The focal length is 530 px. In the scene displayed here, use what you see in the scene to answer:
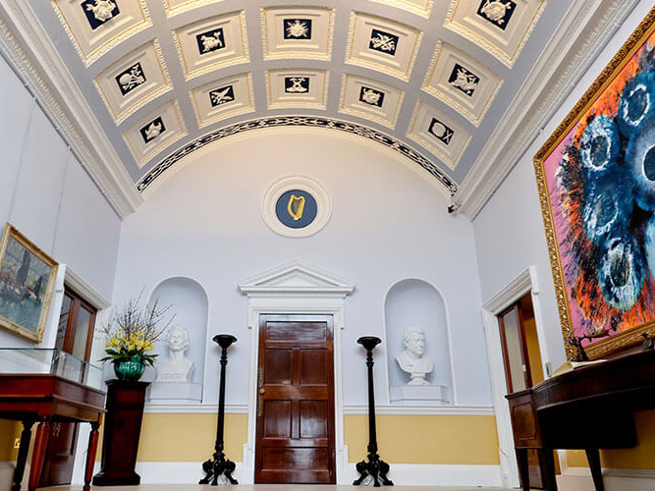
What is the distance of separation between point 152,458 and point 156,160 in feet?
14.2

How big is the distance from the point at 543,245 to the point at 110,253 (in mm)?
5736

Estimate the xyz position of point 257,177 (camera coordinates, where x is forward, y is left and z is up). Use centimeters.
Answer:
(851, 114, 111)

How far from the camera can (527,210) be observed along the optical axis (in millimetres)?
6193

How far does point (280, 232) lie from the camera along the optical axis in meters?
8.16

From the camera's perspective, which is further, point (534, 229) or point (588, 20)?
point (534, 229)

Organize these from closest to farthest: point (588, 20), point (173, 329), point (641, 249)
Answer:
point (641, 249), point (588, 20), point (173, 329)

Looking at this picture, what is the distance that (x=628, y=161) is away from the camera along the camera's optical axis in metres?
4.25

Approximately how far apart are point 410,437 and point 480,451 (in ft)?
3.01

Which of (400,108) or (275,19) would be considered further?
(400,108)

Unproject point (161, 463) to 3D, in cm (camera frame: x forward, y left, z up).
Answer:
(678, 219, -287)

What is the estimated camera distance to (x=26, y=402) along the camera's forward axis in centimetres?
374

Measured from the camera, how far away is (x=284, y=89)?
8011 millimetres

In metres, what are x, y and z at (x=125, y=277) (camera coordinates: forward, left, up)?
(7.72, 3.05, -0.48)

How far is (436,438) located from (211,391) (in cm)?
310

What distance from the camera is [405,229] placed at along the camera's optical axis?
8.30m

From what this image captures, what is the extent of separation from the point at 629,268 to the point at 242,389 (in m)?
5.01

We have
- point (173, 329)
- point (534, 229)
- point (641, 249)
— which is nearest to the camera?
point (641, 249)

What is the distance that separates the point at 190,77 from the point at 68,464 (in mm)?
5193

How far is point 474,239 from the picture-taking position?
324 inches

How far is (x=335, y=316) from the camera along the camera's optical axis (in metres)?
7.73

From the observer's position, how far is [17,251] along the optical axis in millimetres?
4784
